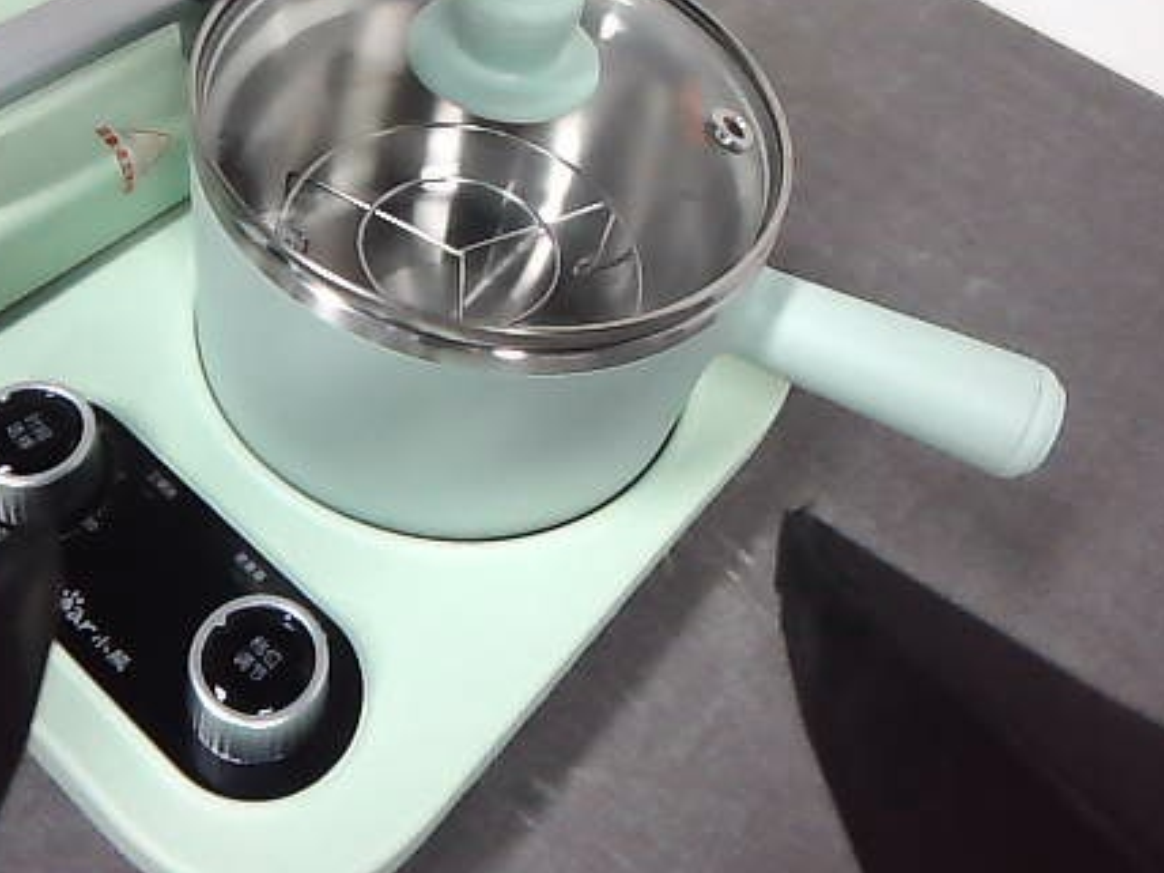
[request] Width of the lid at 327,129 please.
[reply] ~79 millimeters
[request] How far from the chrome handle at 20,55 is the lid at 327,129?
[reply] ~88 millimeters
[request] Please tell me how long the lid at 327,129 is.
[reply] ~146 millimeters
[request] distance from camera to the lid at 327,129?
[reply] ~363 millimeters
[request] What's the camera's distance to the chrome handle at 20,55?
[reply] ~334 millimeters
